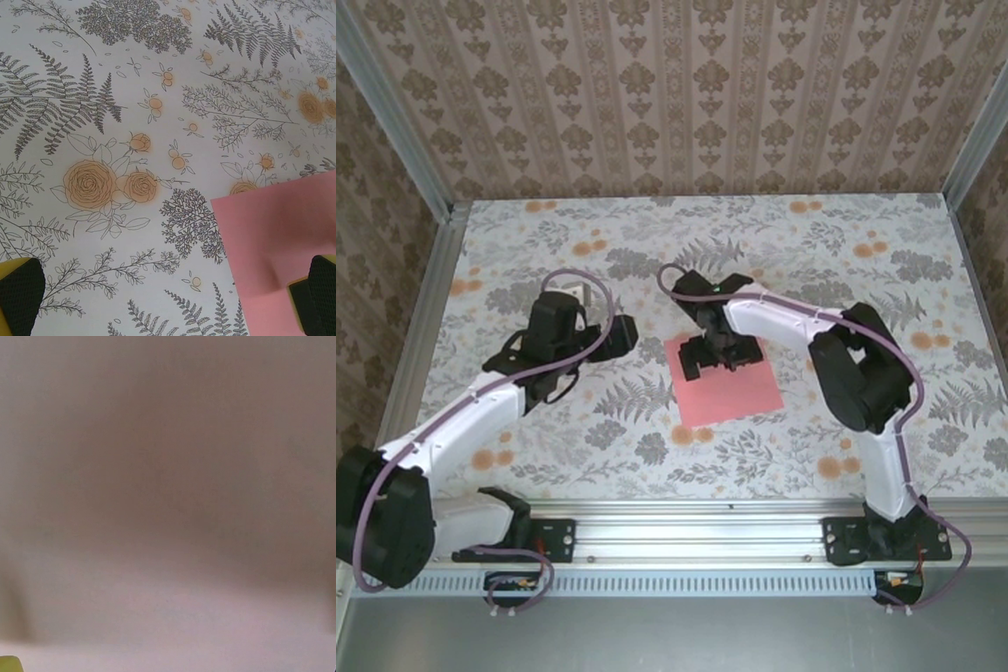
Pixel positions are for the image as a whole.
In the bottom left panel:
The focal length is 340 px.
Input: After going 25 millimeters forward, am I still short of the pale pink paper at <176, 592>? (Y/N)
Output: N
